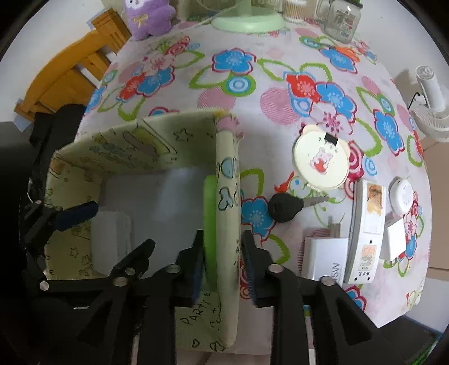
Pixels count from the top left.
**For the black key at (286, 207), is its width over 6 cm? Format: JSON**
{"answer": false}

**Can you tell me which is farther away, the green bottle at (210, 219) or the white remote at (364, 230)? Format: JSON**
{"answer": "white remote"}

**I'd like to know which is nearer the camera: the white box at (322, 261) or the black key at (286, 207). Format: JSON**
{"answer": "white box"}

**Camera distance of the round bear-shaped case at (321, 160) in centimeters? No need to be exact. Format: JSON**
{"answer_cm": 17}

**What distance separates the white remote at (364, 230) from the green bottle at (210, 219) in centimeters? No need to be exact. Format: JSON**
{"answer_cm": 17}

